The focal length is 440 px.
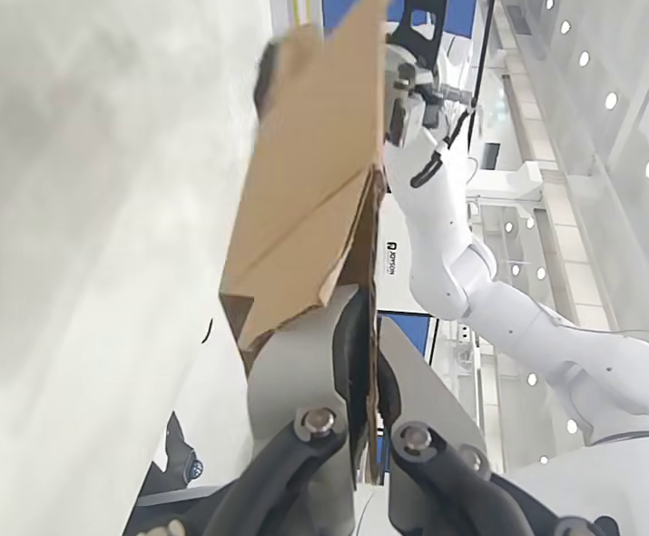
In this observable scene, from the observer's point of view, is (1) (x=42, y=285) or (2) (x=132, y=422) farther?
(2) (x=132, y=422)

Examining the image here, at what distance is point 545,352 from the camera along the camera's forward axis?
0.548m

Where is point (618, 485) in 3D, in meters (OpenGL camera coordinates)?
(0.283, -0.207, -0.362)

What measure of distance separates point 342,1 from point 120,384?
3.135 metres

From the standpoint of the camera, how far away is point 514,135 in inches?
262.13

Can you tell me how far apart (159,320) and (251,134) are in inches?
10.83

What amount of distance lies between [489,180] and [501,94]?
158.4 cm

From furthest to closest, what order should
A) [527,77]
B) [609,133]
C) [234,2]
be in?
[527,77], [609,133], [234,2]

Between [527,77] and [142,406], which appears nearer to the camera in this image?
[142,406]

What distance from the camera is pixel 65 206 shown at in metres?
0.258

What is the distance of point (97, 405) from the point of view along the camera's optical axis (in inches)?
11.36

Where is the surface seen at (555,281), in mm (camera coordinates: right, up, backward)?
(3154, -156, -5644)

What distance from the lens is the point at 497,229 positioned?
6.455 m

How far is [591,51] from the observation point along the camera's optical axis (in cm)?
607.8

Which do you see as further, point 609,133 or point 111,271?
point 609,133

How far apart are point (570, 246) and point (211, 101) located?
6.278 metres

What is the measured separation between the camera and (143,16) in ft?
1.049

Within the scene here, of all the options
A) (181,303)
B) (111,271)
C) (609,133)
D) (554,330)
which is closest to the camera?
(111,271)

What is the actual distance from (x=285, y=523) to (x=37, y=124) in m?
0.242

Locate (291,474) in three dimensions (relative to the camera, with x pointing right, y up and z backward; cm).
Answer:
(-0.6, -3.8, -7.8)

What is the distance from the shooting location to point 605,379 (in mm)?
501

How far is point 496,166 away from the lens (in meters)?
6.582

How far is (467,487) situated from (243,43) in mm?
521
